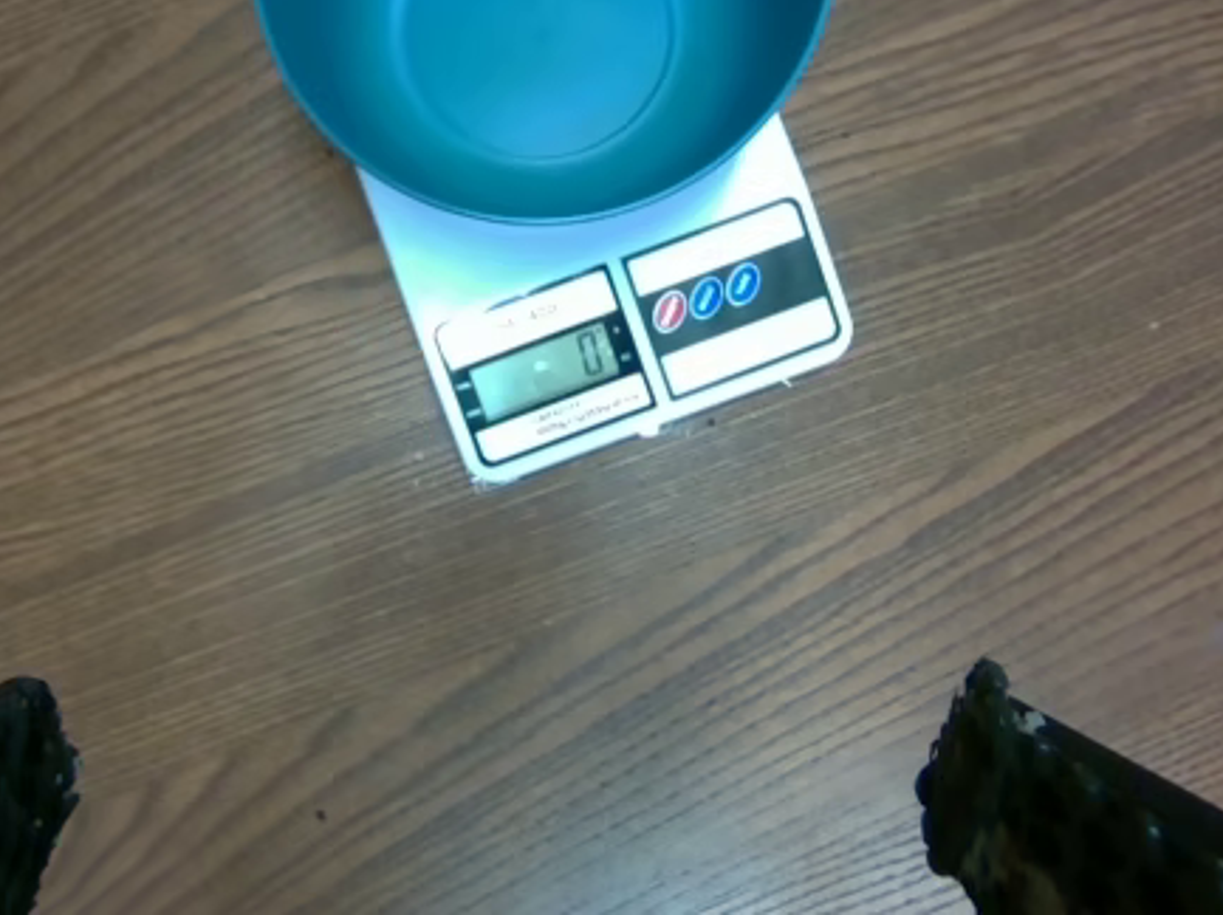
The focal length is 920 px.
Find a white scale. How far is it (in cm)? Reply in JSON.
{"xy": [611, 323], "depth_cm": 33.6}
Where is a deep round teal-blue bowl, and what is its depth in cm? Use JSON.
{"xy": [543, 52], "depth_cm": 32.9}
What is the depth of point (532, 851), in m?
0.348
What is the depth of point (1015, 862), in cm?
8.5
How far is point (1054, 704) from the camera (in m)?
0.347
